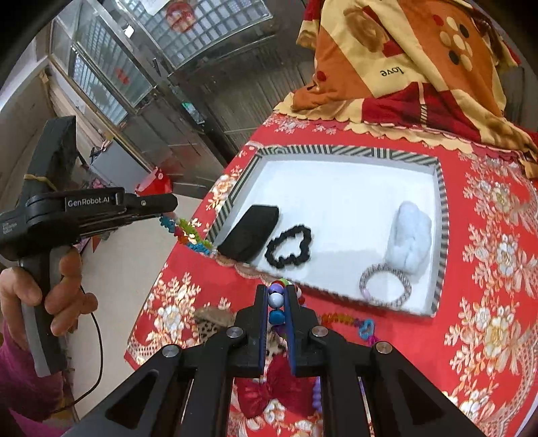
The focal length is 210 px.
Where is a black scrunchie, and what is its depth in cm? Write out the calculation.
Location: (303, 257)
Edge pixels: (267, 260), (311, 238)
Size in the image = √((311 − 267)² + (260 − 238)²) = 49 px
True size ≈ 6.7 cm
Depth = focal length × true size / size in the image = 210 × 6.7 / 49 = 28.7 cm
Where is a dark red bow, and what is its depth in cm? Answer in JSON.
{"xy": [292, 392], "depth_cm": 18.1}
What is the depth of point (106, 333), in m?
1.601
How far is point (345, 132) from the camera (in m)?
0.366
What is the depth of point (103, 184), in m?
1.911
